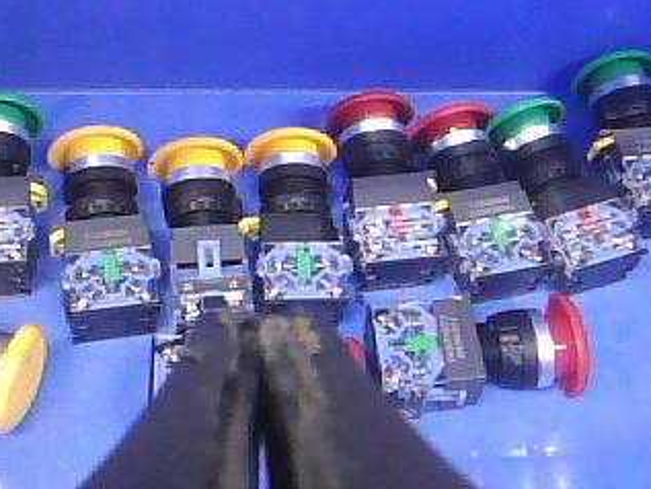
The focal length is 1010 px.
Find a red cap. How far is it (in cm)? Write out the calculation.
Pixel: (362, 105)
Endpoints: (329, 117), (412, 102)
Apparent size = √((412 - 329)² + (117 - 102)²) = 84 px
Physical size ≈ 3.5 cm
Depth = focal length × physical size / apparent size = 1010 × 3.5 / 84 = 42.1 cm
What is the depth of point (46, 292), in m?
0.388
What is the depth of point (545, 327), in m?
0.368
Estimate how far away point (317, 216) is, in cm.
39.1
